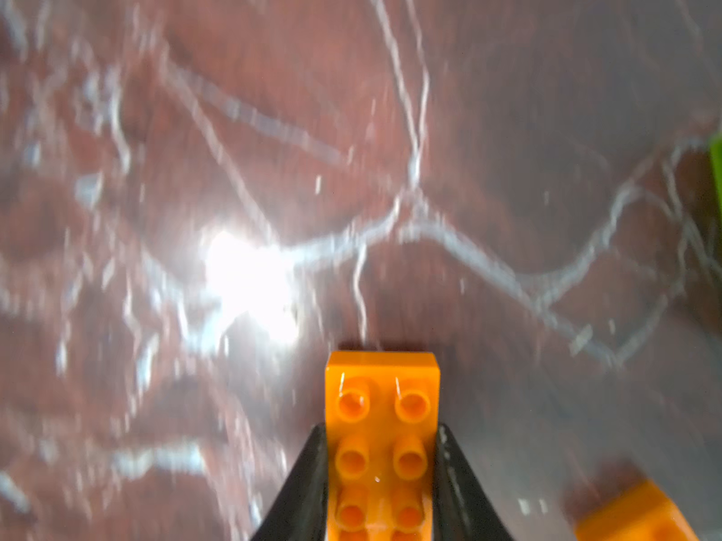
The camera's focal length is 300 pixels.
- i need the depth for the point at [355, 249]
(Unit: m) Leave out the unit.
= 0.091
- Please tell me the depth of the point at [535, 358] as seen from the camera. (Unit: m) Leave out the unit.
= 0.095
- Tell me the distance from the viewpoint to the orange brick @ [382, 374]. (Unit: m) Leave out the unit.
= 0.083
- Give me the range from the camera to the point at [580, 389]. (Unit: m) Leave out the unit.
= 0.096
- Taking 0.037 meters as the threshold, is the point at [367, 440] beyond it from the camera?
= yes
